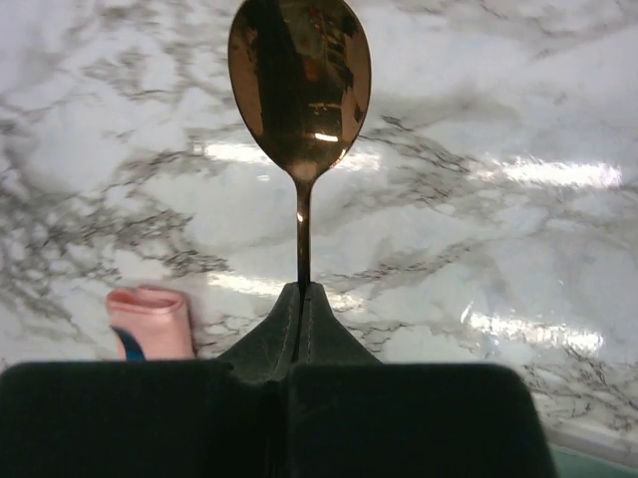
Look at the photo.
Question: Pixel (574,407) is how far from the camera?
Answer: ~0.275 metres

Question: Tell me the distance from the viewpoint to pixel (375,111).
Answer: ~0.275 metres

Question: Quick one: depth of pixel (167,294)?
Answer: ~0.349 metres

Question: Depth estimate for pixel (239,317), please.
Answer: ~0.344 metres

